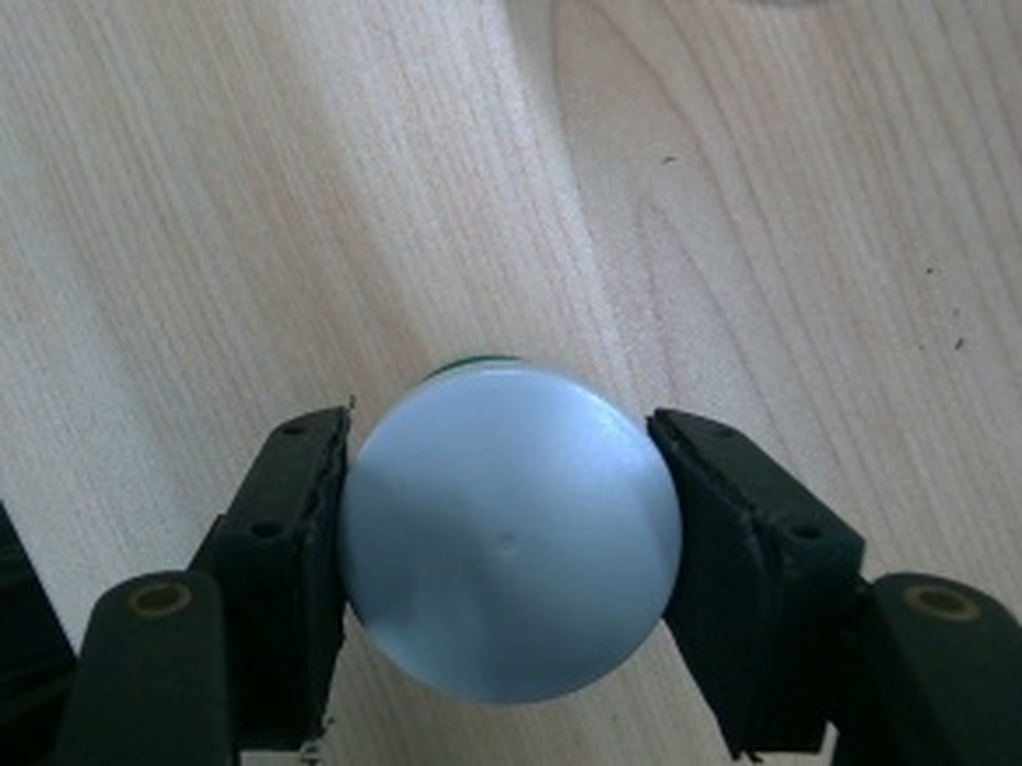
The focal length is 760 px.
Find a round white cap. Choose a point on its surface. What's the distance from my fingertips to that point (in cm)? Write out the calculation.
Where the fingertips would meet: at (492, 463), depth ≈ 11.2 cm
Round white cap: at (505, 529), depth ≈ 8.1 cm
Ahead = object depth - fingertip depth = 8.1 - 11.2 = -3.1 cm
Right of the fingertips ≈ -0.1 cm
Down from the fingertips ≈ 0.5 cm
Straight-line distance = √(ahead² + right² + down²) = √((-3.1)² + (-0.1)² + 0.5²) = 3.1 cm
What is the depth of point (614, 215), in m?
0.13
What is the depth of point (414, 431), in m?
0.08
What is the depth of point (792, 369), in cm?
13.6
